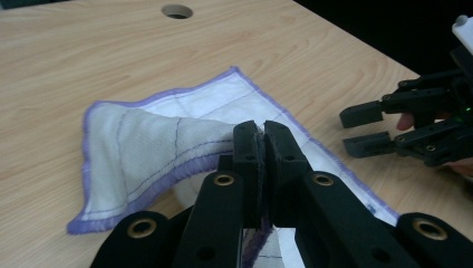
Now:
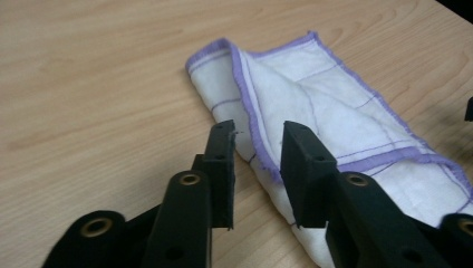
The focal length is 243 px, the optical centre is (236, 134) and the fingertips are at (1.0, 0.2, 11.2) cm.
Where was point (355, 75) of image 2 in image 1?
[268, 97]
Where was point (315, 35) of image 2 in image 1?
[236, 69]
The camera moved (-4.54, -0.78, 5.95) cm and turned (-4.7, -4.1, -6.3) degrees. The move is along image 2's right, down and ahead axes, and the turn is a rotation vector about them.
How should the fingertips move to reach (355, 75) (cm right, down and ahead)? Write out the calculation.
Same point in image 1: (268, 97)
Lens distortion: small
Corrected for the turn = (268, 97) rotated by (4.7, 4.1, 6.3) degrees = (292, 81)
Parallax in x = 292 - 355 = -63 px
Pixels from centre = 292 - 236 = 56 px
Depth = (focal length * move right - pixels from centre * move ahead) / parallax = (243 * (-4.54) - 56 * 5.95) / (-63) = (-1103.22 - 333.2) / (-63) = -1436.42 / (-63) = 22.8 cm
Right of the camera = (x - centre x) * depth / focal length = (355 - 236) * 22.8 / 243 = 11.2 cm
Down from the camera = (y - centre y) * depth / focal length = (75 - 134) * 22.8 / 243 = -5.5 cm
Offset = (right, down, depth) - fingertips = (11.2, -5.5, 22.8) - (1.0, 0.2, 11.2) = (10.2, -5.7, 11.6) cm
Between the fingers? no
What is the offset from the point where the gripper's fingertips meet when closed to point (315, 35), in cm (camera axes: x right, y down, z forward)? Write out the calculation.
Same point in image 1: (236, 69)
Lens distortion: small
Corrected for the turn = (236, 69) rotated by (4.7, 4.1, 6.3) degrees = (262, 48)
Parallax in x = 262 - 315 = -53 px
Pixels from centre = 262 - 236 = 26 px
Depth = (focal length * move right - pixels from centre * move ahead) / parallax = (243 * (-4.54) - 26 * 5.95) / (-53) = (-1103.22 - 154.7) / (-53) = -1257.92 / (-53) = 23.7 cm
Right of the camera = (x - centre x) * depth / focal length = (315 - 236) * 23.7 / 243 = 7.7 cm
Down from the camera = (y - centre y) * depth / focal length = (35 - 134) * 23.7 / 243 = -9.7 cm
Offset = (right, down, depth) - fingertips = (7.7, -9.7, 23.7) - (1.0, 0.2, 11.2) = (6.7, -9.9, 12.5) cm
Between the fingers? no
